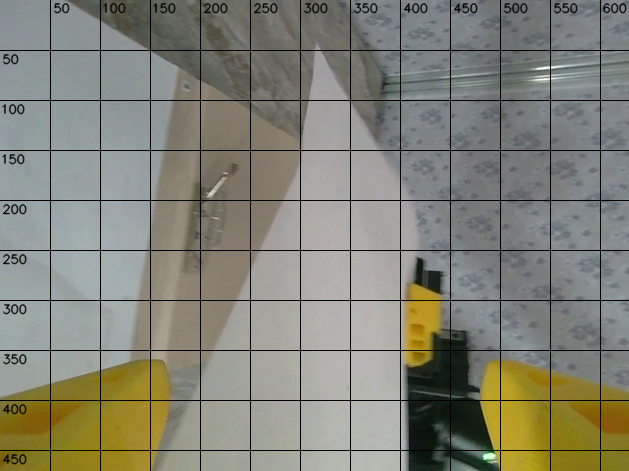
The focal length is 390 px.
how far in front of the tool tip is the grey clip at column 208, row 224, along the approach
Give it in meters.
Approximately 0.331 meters.
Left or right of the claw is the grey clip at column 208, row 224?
Left.
